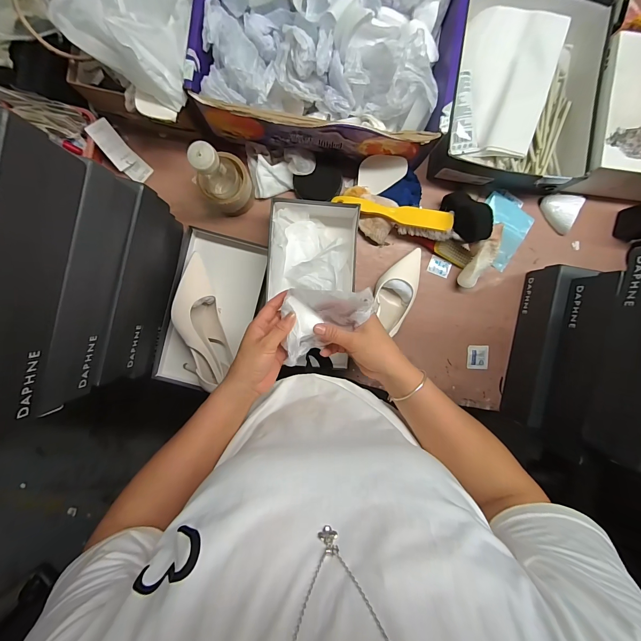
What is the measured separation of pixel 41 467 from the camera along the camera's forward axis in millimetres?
1287

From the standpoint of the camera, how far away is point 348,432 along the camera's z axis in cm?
33.0

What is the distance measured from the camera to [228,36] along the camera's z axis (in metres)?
0.47

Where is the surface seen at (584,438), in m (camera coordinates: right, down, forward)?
(0.384, 0.172, 0.456)

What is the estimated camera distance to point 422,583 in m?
0.19

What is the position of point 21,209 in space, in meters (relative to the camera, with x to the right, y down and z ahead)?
(-0.271, -0.101, 0.284)

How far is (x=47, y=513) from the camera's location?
1.28 meters

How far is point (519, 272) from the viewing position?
64.5cm

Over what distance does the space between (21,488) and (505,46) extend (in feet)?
6.83

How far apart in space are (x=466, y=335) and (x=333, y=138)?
18.12 inches

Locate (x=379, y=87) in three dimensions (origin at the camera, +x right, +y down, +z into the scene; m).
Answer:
(0.102, -0.402, 0.542)

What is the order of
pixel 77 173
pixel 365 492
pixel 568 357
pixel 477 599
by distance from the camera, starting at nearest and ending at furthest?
pixel 477 599
pixel 365 492
pixel 77 173
pixel 568 357

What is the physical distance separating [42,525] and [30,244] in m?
1.58

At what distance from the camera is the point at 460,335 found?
25.77 inches

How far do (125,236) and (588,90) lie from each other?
2.673 feet

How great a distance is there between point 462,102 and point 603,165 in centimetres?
26.4

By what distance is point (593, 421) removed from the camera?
17.60 inches

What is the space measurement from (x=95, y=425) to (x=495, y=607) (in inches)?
61.67

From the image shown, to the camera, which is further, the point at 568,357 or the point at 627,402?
the point at 568,357

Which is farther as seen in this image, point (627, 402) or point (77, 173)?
point (627, 402)

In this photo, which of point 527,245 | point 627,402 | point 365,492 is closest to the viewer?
point 365,492

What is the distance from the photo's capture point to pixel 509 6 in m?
0.56

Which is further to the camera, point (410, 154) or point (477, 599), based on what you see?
point (410, 154)
